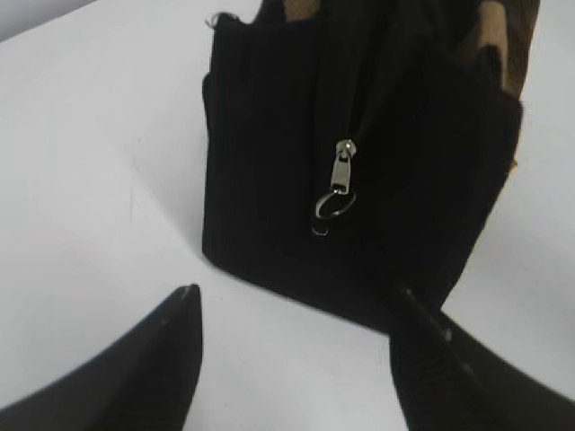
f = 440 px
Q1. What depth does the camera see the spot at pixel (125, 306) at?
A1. 11.7 in

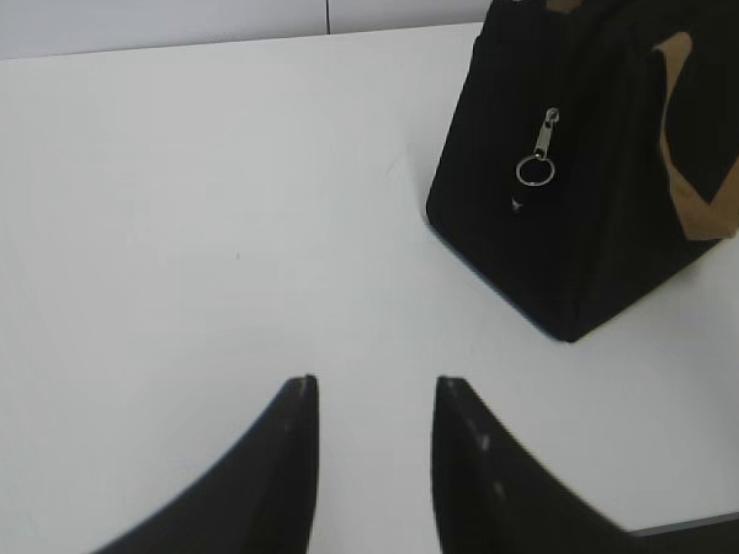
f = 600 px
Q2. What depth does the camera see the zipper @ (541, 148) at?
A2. 15.2 in

